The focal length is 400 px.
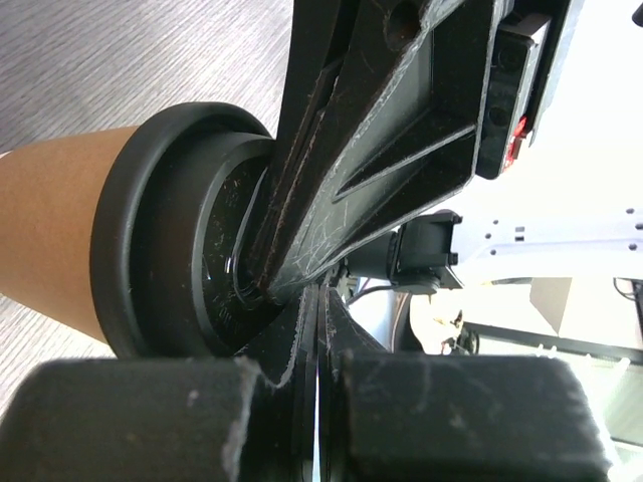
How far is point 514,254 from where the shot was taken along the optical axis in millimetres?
384

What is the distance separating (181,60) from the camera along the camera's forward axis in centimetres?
22.1

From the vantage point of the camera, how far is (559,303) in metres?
1.031

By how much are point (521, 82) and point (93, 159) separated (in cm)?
11.2

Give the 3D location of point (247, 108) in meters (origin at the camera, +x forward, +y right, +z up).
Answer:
(0.287, -0.055, 0.098)

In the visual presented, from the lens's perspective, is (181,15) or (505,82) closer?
(505,82)

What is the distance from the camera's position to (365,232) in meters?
0.130

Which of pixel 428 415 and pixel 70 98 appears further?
pixel 70 98

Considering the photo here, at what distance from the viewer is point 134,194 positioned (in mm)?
89

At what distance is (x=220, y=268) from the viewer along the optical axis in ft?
0.346

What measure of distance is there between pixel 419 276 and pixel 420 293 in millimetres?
25

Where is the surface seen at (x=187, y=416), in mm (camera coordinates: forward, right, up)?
(31, -11, -14)

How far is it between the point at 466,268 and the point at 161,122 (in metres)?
0.366

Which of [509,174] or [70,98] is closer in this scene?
[70,98]

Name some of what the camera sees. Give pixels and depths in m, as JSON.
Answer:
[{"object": "cup", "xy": [50, 231], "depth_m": 0.101}]

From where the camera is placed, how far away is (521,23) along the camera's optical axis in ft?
0.321

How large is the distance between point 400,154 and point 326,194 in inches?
1.02

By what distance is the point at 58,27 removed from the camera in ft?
0.518
